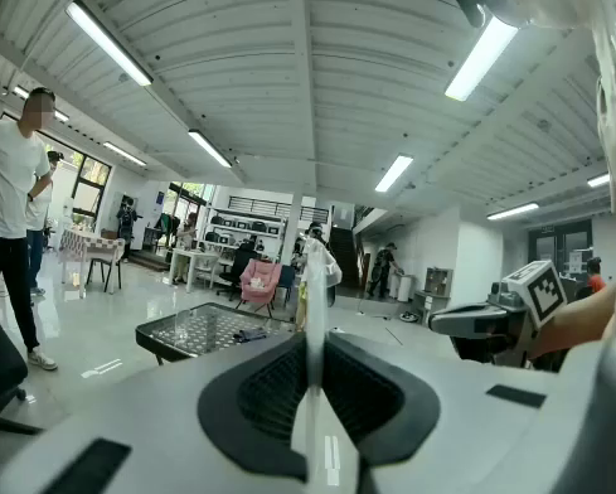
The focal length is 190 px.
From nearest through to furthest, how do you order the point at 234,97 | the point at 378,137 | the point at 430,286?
the point at 234,97
the point at 378,137
the point at 430,286

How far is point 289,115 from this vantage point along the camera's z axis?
229.1 centimetres

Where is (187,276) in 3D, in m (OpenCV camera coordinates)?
(-2.854, 0.711, 4.066)

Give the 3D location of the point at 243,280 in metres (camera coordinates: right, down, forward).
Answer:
(-1.084, 0.566, 3.110)

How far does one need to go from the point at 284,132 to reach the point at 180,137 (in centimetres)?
219.3

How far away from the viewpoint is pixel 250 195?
226.67 inches

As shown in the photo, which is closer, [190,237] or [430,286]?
[190,237]

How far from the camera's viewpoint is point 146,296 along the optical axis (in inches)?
99.68

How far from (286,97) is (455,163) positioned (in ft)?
8.12

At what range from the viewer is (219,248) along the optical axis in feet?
15.50

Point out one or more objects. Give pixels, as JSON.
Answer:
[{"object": "straw", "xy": [313, 286]}]

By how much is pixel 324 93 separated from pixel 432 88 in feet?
3.87

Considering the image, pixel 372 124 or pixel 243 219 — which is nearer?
pixel 372 124

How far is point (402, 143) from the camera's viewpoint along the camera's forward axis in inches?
93.26

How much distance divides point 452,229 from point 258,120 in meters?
4.52

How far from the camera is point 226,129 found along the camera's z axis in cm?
275.2

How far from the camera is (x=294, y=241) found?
4638mm

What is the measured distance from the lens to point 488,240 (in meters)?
3.41
